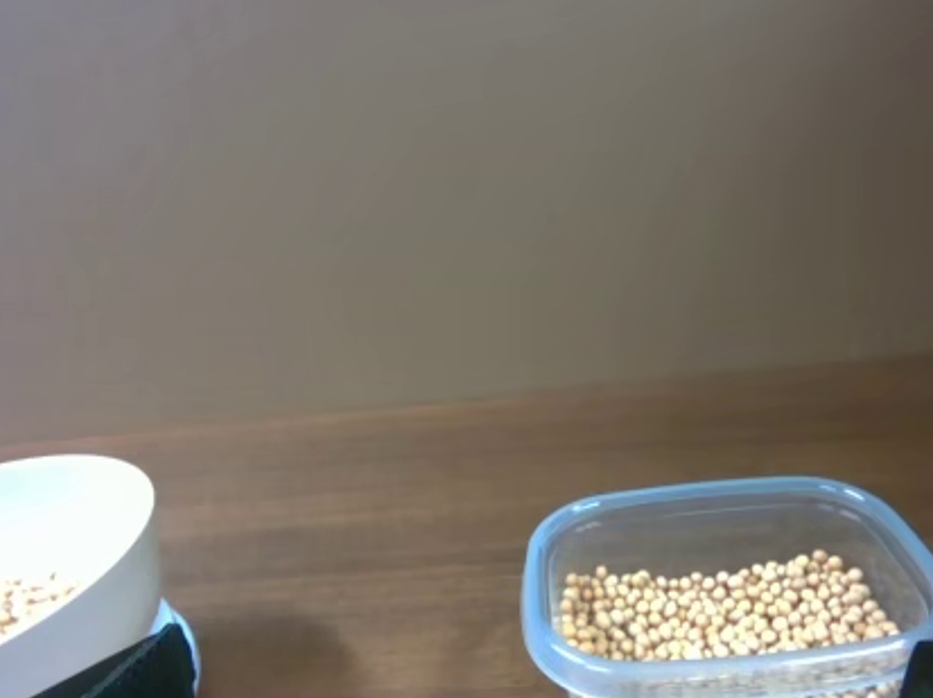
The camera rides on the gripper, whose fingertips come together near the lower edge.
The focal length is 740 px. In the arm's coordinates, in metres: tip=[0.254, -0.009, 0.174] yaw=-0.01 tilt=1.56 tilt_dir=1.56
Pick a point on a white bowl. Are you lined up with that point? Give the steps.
White bowl: pixel (25, 518)
Going straight down, the gripper lands: below the picture
Gap right in the picture ≈ -0.276 m
Gap up in the picture ≈ 0.234 m
Picture right, in the arm's axes = (cos(yaw), sin(yaw)) = (cos(-0.01), sin(-0.01)) = (1.000, -0.010)
Picture up, in the arm's axes = (-sin(yaw), cos(yaw)) = (0.010, 1.000)
Move = gap right × picture right + gap up × picture up = -0.276 × (1.000, -0.010) + 0.234 × (0.010, 1.000) = (-0.274, 0.237) m
Goal = tip + move = (0.254, -0.009) + (-0.274, 0.237) = (-0.020, 0.228) m
Length of the move = √((-0.274)² + 0.237²) = 0.362 m
Lined up (within 0.02 m)? 0.362 ≥ 0.02, so no
